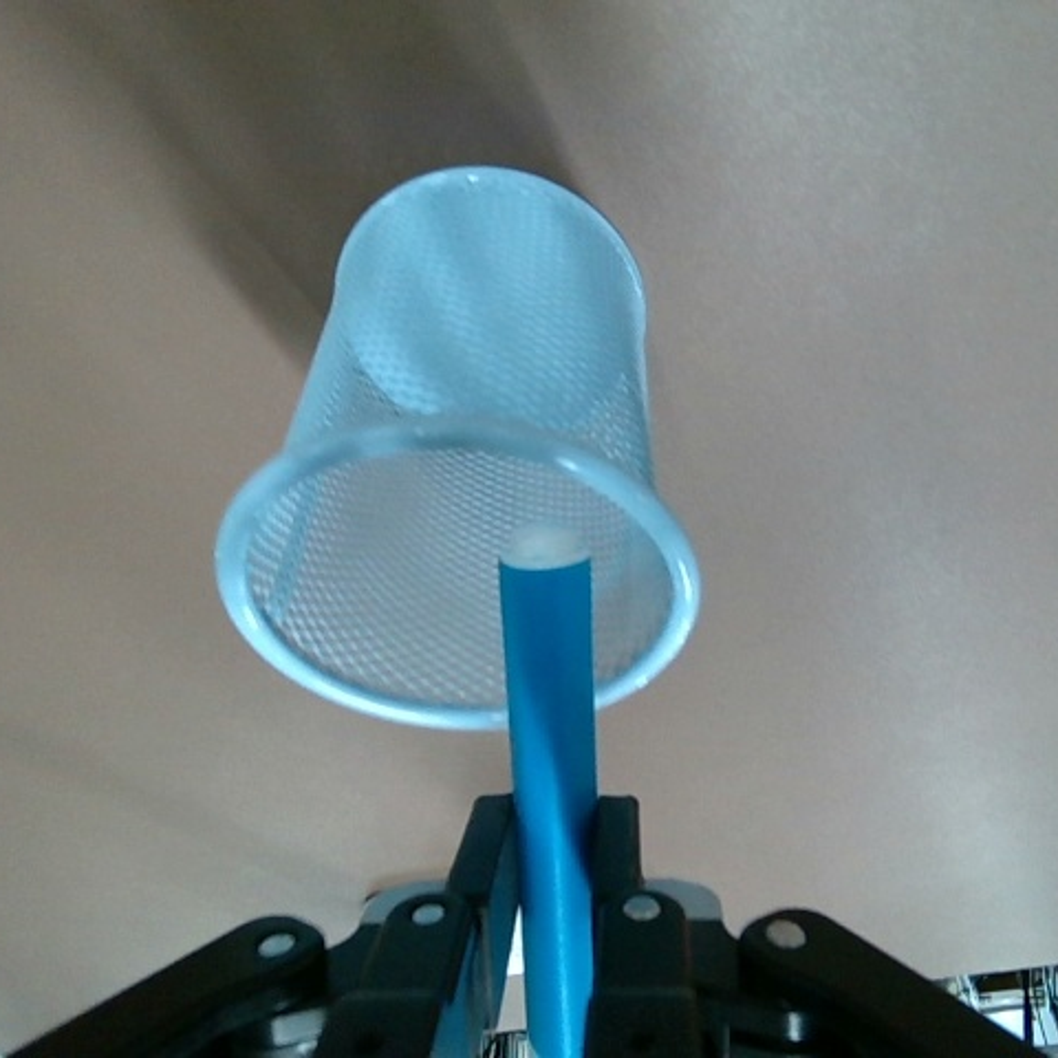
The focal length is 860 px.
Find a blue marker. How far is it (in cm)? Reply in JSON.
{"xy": [552, 748], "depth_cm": 13.7}
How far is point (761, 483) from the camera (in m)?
0.268
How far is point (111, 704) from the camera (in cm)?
35.3
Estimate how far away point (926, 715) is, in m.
0.368
